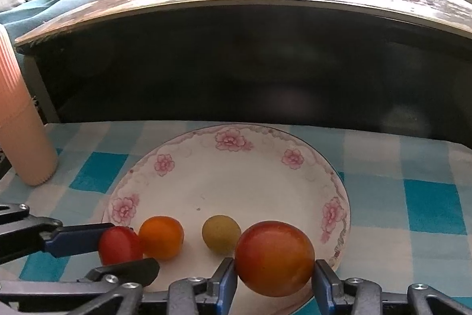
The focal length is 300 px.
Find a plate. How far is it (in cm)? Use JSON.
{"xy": [252, 174], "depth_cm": 25.5}
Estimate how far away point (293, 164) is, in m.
0.249
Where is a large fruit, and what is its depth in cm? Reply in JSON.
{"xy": [274, 253], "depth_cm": 12.5}
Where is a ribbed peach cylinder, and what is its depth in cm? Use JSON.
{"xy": [36, 159], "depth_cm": 25.1}
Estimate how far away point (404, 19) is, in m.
0.183
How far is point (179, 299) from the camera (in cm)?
8.3
